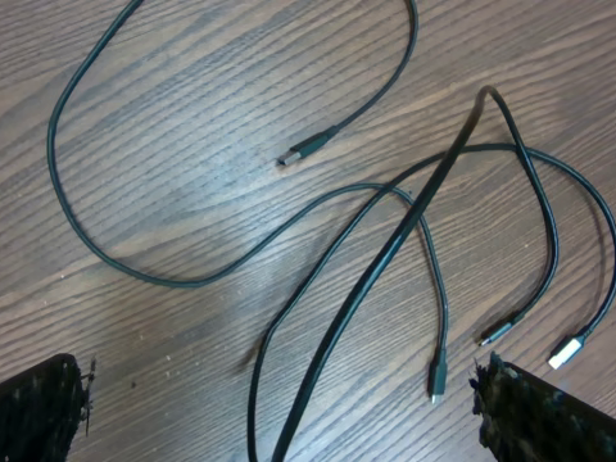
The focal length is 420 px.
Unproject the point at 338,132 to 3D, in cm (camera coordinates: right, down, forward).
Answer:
(2.1, -7.2, 30.7)

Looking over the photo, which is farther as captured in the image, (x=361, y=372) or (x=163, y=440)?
(x=361, y=372)

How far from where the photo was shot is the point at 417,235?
320 millimetres

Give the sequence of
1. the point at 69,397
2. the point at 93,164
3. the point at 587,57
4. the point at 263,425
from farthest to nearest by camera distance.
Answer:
1. the point at 587,57
2. the point at 263,425
3. the point at 93,164
4. the point at 69,397

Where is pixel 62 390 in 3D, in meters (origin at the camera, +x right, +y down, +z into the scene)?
(-0.052, 0.034, 0.085)

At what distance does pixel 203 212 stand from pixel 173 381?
117 millimetres

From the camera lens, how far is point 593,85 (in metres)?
0.357

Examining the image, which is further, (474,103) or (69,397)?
(474,103)

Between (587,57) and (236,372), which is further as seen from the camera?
(587,57)

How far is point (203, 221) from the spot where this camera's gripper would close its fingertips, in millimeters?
205

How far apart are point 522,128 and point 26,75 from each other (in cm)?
36.5

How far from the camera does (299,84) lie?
301 mm

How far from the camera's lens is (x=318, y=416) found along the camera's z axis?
0.300 metres

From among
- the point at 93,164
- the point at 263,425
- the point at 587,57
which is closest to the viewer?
the point at 93,164

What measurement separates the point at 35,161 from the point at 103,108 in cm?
5.5

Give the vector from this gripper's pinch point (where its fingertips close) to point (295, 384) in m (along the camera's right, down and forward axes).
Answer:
(-0.003, 0.075, 0.201)

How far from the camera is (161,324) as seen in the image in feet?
0.907

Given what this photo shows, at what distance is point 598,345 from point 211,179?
340 mm

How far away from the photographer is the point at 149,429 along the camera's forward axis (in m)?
0.273

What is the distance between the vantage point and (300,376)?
0.975 ft

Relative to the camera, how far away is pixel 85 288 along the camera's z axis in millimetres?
266

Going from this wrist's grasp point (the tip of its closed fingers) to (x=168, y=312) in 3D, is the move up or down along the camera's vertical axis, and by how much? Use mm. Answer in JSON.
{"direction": "down", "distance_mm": 21}

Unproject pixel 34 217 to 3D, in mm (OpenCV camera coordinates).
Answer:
(-178, -9, 260)

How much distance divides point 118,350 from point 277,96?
0.206 meters

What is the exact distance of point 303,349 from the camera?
298 millimetres

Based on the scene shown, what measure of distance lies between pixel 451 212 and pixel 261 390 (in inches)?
7.63

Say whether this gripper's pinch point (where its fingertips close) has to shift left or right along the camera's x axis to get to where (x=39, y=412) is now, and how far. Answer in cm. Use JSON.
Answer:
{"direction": "left", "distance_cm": 4.6}
